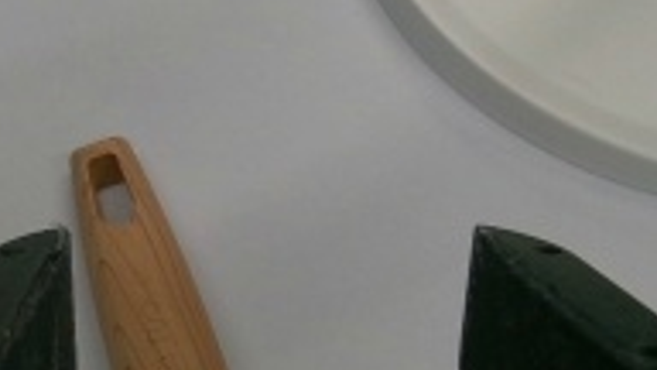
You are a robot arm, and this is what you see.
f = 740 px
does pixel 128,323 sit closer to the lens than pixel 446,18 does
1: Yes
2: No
1
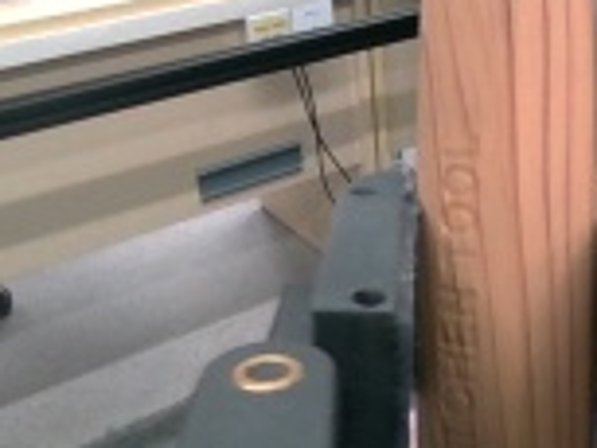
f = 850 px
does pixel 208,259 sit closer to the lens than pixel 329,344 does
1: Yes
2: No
2
